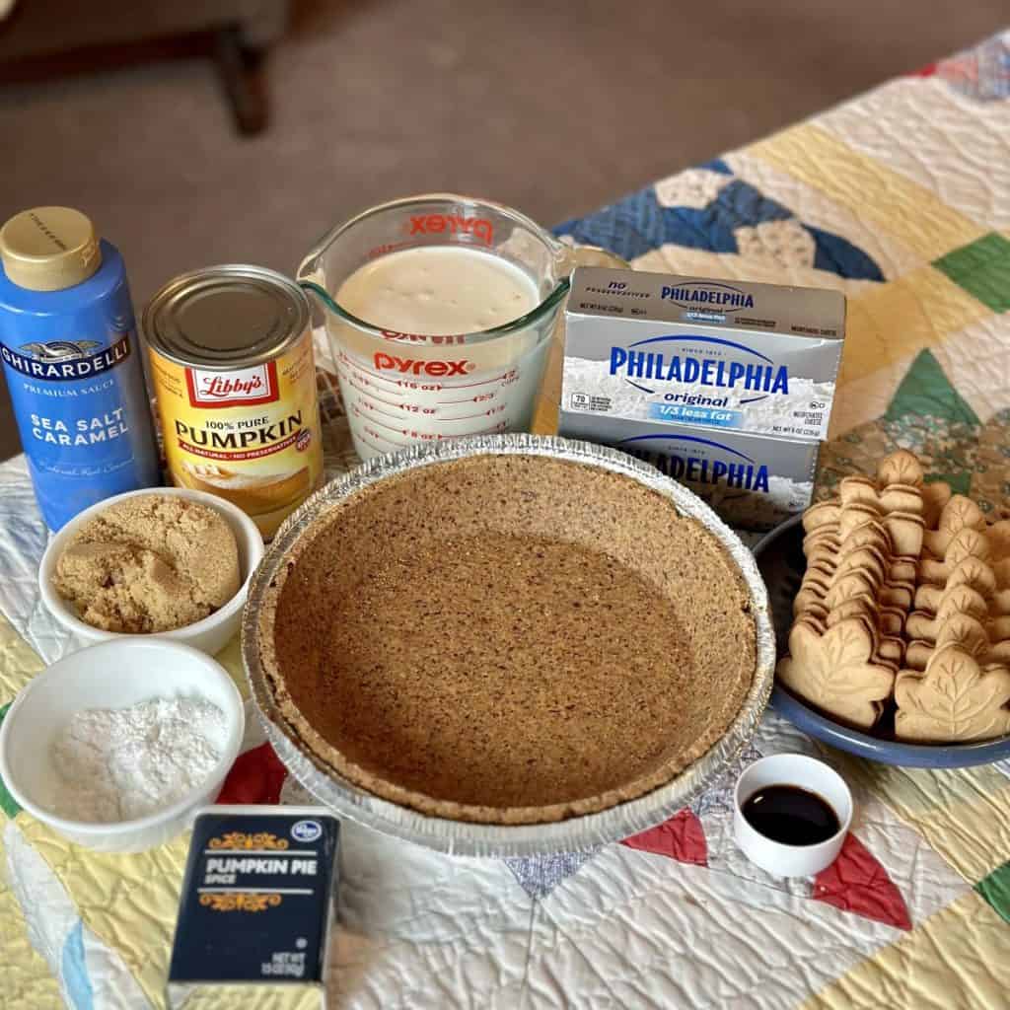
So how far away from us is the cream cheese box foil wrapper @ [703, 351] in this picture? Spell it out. eighty-five centimetres
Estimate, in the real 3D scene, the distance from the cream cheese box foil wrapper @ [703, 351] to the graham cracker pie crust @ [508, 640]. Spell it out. sixteen centimetres
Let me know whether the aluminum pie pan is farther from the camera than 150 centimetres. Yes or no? no
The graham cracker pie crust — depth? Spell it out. eighty-four centimetres
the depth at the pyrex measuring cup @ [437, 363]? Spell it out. eighty-seven centimetres
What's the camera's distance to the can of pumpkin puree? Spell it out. eighty-four centimetres
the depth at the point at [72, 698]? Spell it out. eighty centimetres
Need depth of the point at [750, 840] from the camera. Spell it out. seventy-nine centimetres
